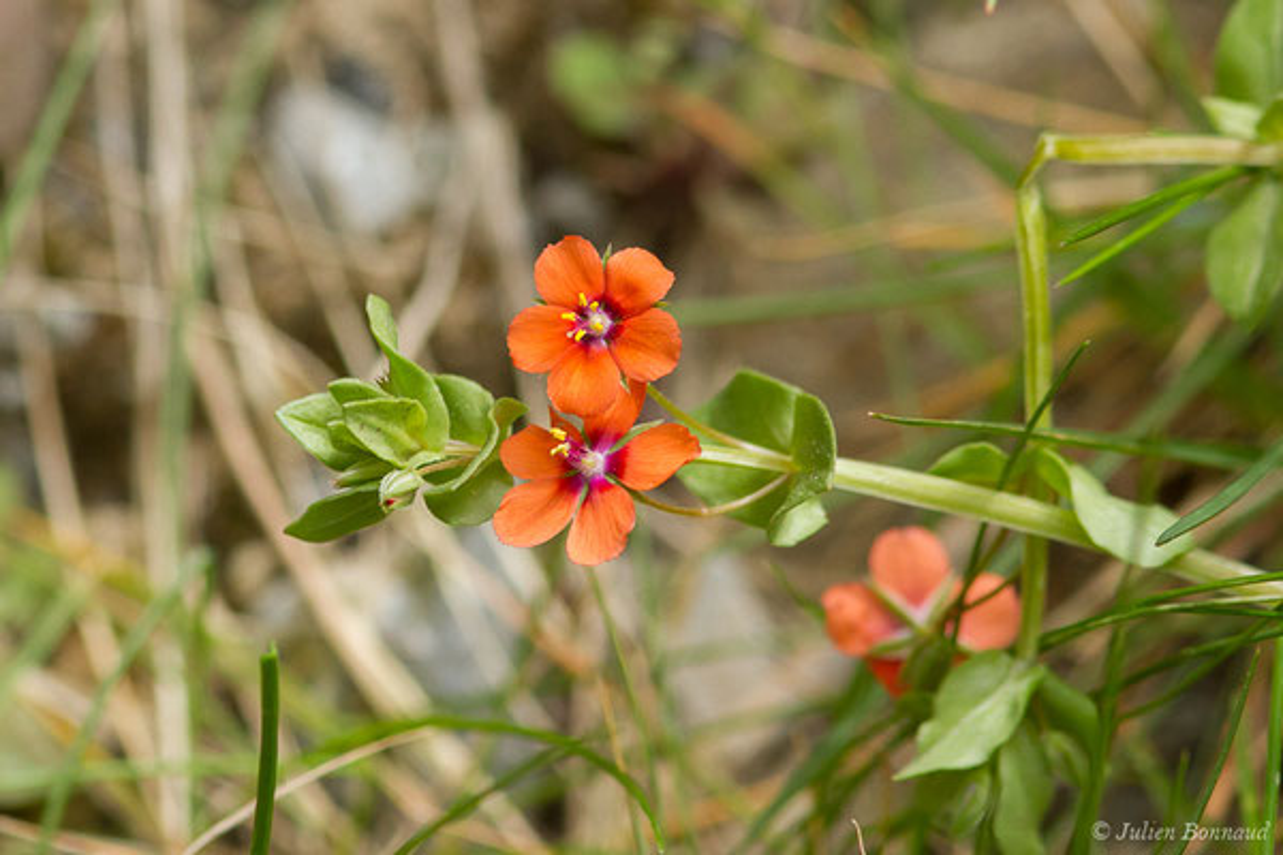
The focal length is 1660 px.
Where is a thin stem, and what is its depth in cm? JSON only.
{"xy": [1033, 390], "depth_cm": 12.5}
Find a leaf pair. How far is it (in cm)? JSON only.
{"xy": [1083, 501], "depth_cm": 12.0}
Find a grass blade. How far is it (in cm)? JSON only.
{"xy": [1095, 439], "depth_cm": 13.5}
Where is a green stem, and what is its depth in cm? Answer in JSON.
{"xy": [986, 507], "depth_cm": 12.1}
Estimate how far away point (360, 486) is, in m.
0.116
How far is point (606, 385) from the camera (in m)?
0.113
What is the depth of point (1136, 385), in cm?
19.0
